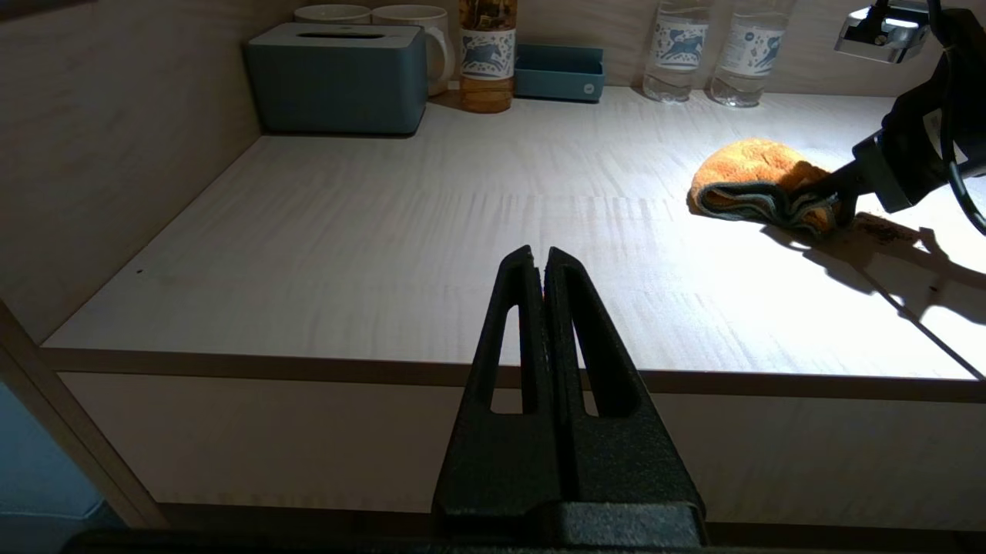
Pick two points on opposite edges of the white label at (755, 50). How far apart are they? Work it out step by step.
True size ≈ 6.0 cm
Opposite edges: (728, 41), (776, 57)
Apparent size = √((776 - 728)² + (57 - 41)²) = 51 px
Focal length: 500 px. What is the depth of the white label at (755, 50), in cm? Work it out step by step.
Distance = focal length × true size / apparent size = 500 × 6.0 / 51 = 58.8 cm
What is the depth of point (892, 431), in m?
0.30
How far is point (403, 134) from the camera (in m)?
0.52
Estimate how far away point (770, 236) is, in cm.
38.9
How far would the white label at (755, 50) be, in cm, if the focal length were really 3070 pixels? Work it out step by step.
Distance = focal length × true size / apparent size = 3070 × 6.0 / 51 = 361.2 cm
